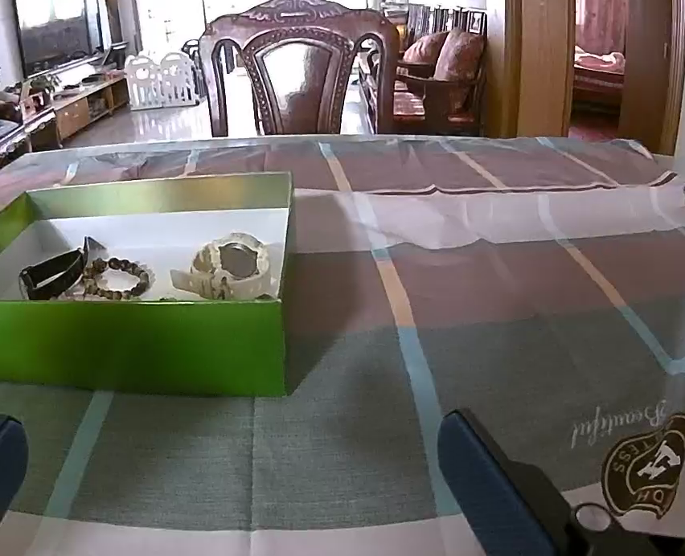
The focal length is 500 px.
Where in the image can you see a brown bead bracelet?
(120, 280)

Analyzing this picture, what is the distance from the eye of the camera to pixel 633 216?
0.544 meters

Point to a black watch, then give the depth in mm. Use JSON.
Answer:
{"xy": [53, 273], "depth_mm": 395}

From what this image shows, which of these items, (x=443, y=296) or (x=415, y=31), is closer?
(x=443, y=296)

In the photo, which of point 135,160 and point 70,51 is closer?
point 135,160

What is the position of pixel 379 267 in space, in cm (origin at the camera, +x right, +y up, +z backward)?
(3.3, 1.0, -44.1)

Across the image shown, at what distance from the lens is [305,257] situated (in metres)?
0.452

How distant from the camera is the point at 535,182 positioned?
627 millimetres

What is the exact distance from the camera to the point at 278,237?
0.456m

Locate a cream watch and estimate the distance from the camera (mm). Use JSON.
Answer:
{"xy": [229, 267], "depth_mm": 399}

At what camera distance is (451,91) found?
253.9cm

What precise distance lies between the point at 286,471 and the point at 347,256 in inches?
9.39

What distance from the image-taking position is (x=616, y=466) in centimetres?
25.2

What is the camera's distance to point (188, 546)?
21.0 cm

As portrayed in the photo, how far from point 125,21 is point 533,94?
5.180 m

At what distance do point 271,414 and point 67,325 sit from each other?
0.137 metres

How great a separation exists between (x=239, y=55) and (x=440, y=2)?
3.172 m

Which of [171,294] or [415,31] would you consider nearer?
[171,294]

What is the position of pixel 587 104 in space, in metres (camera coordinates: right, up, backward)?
(1.976, 1.309, -3.368)

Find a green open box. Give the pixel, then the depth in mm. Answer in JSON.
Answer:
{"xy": [112, 346], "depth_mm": 274}

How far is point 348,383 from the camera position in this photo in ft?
1.041
